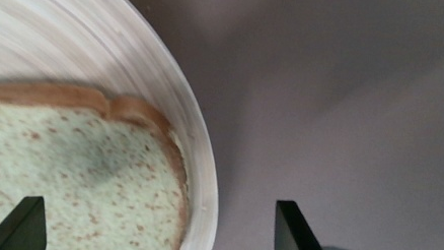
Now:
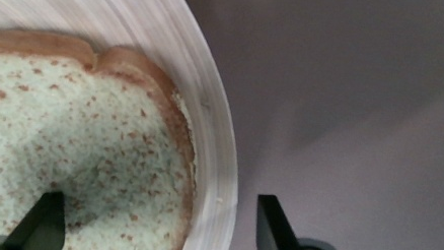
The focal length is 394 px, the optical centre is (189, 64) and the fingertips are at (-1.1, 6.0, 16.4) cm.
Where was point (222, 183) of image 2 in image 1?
[206, 195]
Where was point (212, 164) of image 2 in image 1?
[198, 181]
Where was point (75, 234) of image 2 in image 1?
[92, 242]
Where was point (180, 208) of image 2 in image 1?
[177, 219]
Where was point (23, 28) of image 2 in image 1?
[50, 79]
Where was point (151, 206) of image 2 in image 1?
[153, 218]
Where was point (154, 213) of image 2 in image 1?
[156, 224]
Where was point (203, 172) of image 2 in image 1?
[192, 188]
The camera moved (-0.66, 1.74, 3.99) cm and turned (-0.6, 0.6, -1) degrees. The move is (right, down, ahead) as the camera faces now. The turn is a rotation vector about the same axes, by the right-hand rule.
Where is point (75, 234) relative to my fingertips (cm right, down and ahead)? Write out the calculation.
Same point in image 1: (92, 242)
Lens distortion: small
With the camera's turn undone = (92, 242) rotated by (0.6, -0.6, 1) degrees = (85, 236)
Disparity in x = 85 − 75 = 10 px
Pixels from centre = 85 − 189 = -104 px
Depth = (focal length × move right − pixels from centre × move ahead) ÷ disparity = (394 × (-0.66) − (-104) × 3.99) ÷ 10 = (-260.04 − (-414.96)) ÷ 10 = 154.92 ÷ 10 = 15.5 cm
Right of the camera = (x − centre x) × depth ÷ focal length = (75 − 189) × 15.5 ÷ 394 = -4.5 cm
Down from the camera = (y − centre y) × depth ÷ focal length = (234 − 64) × 15.5 ÷ 394 = 6.7 cm
From the fingertips = (right, down, depth) − fingertips = (-4.5, 6.7, 15.5) − (-1.1, 6.0, 16.4) = (-3.4, 0.7, -0.9) cm
Between the fingers? maybe
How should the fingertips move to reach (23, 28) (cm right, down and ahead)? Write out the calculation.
Same point in image 1: (50, 79)
Lens distortion: small
With the camera's turn undone = (50, 79) rotated by (0.6, -0.6, 1) degrees = (45, 72)
Disparity in y = 72 − 28 = 44 px
Pixels from centre = 72 − 64 = 8 px
Depth = (focal length × move down − pixels from centre × move ahead) ÷ disparity = (394 × 1.74 − 8 × 3.99) ÷ 44 = (685.56 − 31.92) ÷ 44 = 653.64 ÷ 44 = 14.9 cm
Right of the camera = (x − centre x) × depth ÷ focal length = (23 − 189) × 14.9 ÷ 394 = -6.3 cm
Down from the camera = (y − centre y) × depth ÷ focal length = (28 − 64) × 14.9 ÷ 394 = -1.4 cm
From the fingertips = (right, down, depth) − fingertips = (-6.3, -1.4, 14.9) − (-1.1, 6.0, 16.4) = (-5.2, -7.4, -1.5) cm
Between the fingers? no
